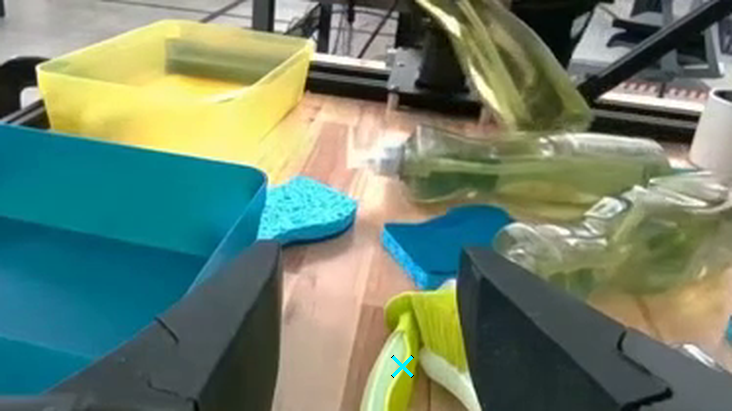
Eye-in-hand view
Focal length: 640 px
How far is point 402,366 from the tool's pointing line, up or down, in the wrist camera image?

Down by 14 cm.

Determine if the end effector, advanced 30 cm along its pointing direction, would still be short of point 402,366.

No.

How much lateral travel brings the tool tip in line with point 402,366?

Right by 3 cm.

